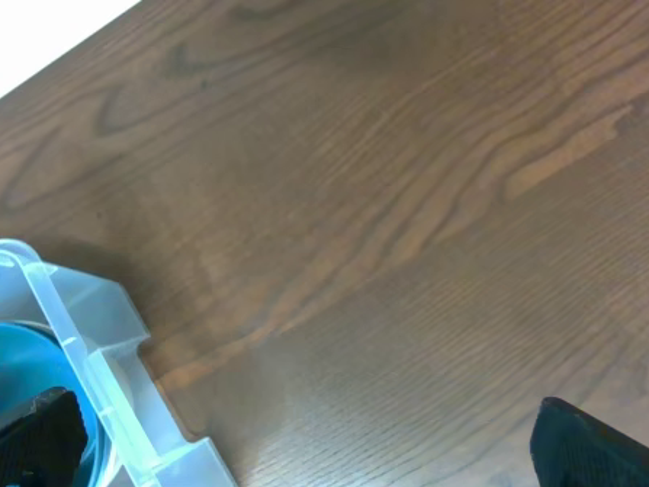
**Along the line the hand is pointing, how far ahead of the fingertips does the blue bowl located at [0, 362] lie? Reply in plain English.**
Moving straight along its axis, the tool tip reaches the level of the blue bowl located at [0, 362] after 24.5 centimetres.

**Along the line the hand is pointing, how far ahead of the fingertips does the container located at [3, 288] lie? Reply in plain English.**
Moving straight along its axis, the tool tip reaches the level of the container located at [3, 288] after 23.7 centimetres.

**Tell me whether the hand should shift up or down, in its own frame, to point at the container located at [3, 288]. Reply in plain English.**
For pointing at the container located at [3, 288], the required vertical shift in gripper coordinates is down.

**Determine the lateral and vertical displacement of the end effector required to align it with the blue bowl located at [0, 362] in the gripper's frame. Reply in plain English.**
To center the blue bowl located at [0, 362] on the tool axis, the gripper moves 25.2 centimetres to the left and 16.8 centimetres down.

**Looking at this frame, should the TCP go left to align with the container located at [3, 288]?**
yes

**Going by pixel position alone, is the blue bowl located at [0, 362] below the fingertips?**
No.

